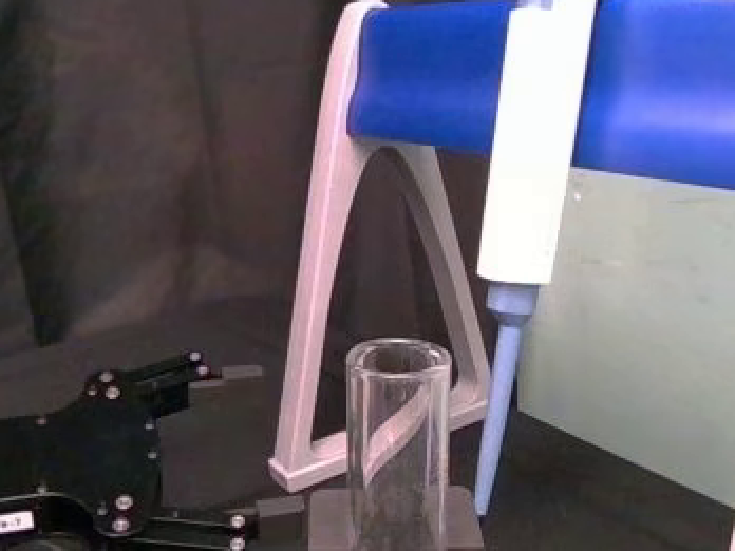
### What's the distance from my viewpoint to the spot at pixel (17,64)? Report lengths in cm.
67.3 centimetres

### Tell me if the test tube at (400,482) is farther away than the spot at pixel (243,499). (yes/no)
no

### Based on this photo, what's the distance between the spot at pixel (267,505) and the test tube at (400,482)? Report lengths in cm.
19.8 centimetres

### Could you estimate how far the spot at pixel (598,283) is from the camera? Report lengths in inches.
34.3 inches

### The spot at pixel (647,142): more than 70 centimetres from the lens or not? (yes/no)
no

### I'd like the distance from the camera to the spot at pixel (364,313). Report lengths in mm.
907 millimetres

